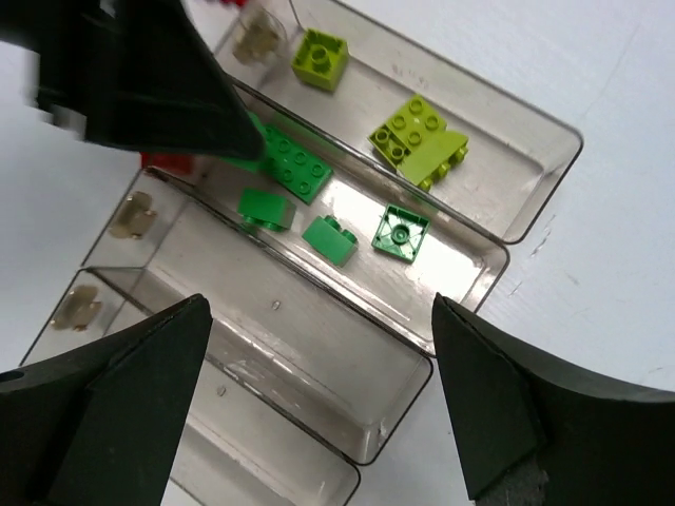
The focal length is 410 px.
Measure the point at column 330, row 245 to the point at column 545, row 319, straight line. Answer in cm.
~16.0 centimetres
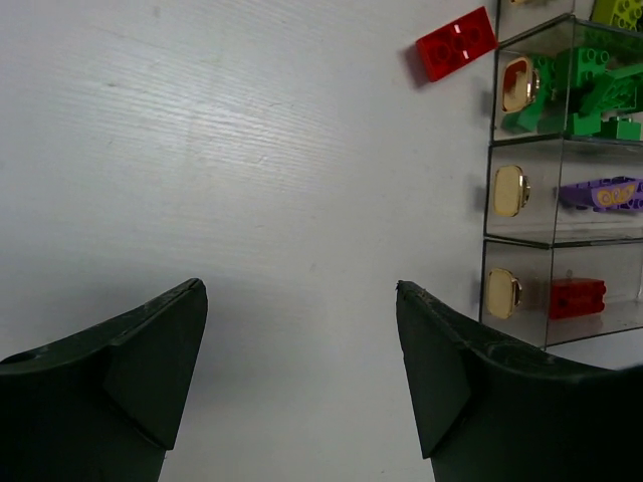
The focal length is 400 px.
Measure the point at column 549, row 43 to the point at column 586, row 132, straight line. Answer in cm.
~7.9 centimetres
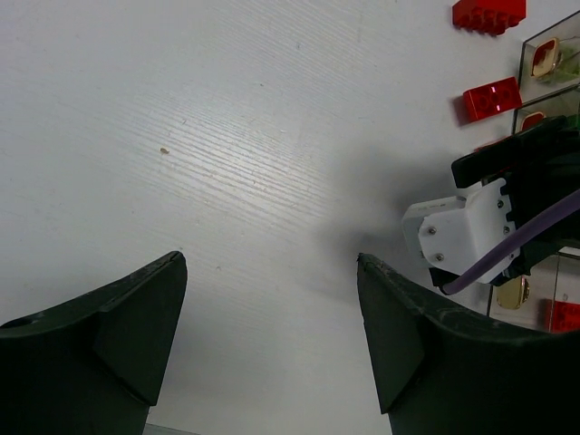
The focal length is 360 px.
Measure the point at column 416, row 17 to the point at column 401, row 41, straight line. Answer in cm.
~3.2 centimetres
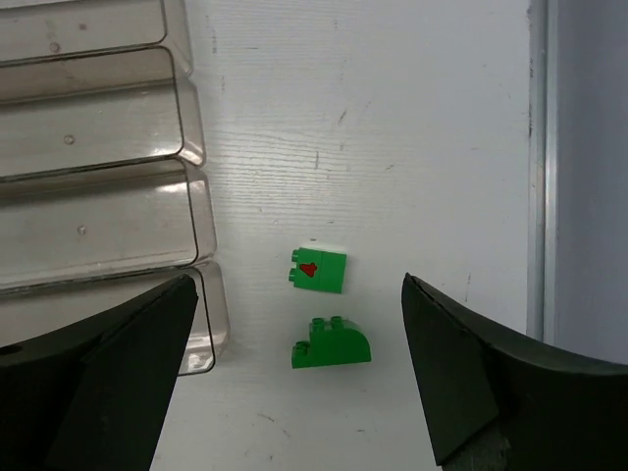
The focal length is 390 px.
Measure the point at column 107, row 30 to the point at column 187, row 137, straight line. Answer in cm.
~11.3 centimetres
